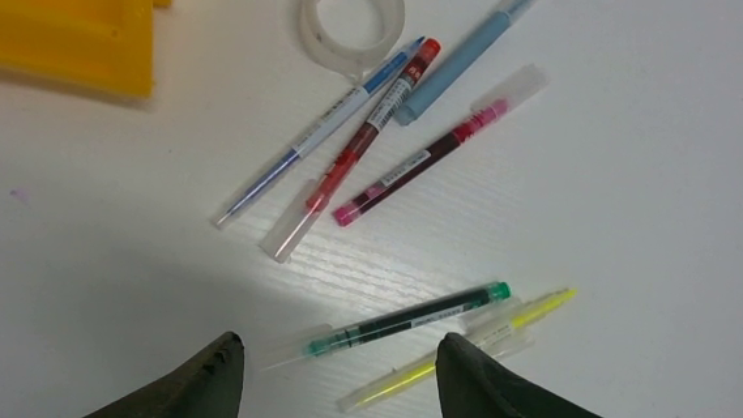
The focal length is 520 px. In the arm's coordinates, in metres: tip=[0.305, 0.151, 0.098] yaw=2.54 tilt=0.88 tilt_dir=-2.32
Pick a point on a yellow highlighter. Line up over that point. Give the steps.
Yellow highlighter: at (498, 332)
Spot straight below the gripper: (300, 317)
Offset right in the image ≈ 0.106 m
Offset up in the image ≈ -0.010 m
Image right, in the arm's axes = (cos(yaw), sin(yaw)) = (cos(2.54), sin(2.54)) = (-0.824, 0.566)
Image up, in the arm's axes = (-sin(yaw), cos(yaw)) = (-0.566, -0.824)
Move = offset right · image right + offset up · image up = 0.106 · (-0.824, 0.566) + (-0.010) · (-0.566, -0.824) = (-0.082, 0.068) m
Goal = tip + move = (0.305, 0.151) + (-0.082, 0.068) = (0.223, 0.219) m
Distance to move = √((-0.082)² + 0.068²) = 0.107 m
Lined up to begin with (within 0.02 m)? 0.107 ≥ 0.02, so no
